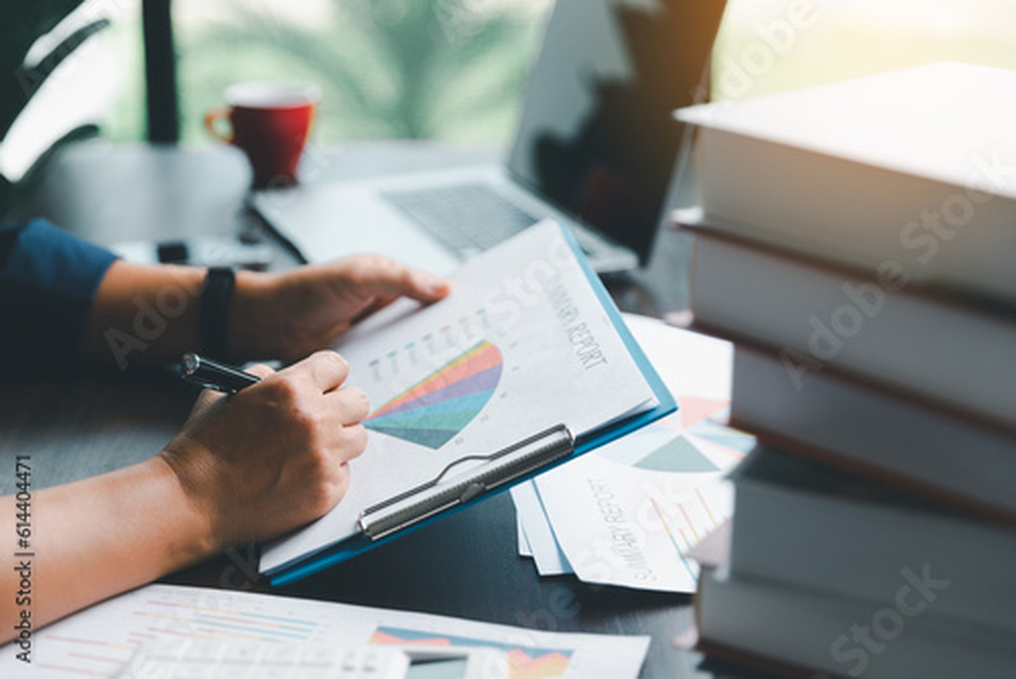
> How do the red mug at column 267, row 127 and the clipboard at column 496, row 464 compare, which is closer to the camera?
Closer: the clipboard
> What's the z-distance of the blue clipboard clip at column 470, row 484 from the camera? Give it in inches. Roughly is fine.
27 inches or so.
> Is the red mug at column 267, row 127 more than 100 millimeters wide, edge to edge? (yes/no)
No
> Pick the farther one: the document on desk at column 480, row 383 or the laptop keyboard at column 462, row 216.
The laptop keyboard is the farther one.
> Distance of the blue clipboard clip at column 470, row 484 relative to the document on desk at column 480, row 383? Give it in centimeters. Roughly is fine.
That's roughly 8 centimeters.
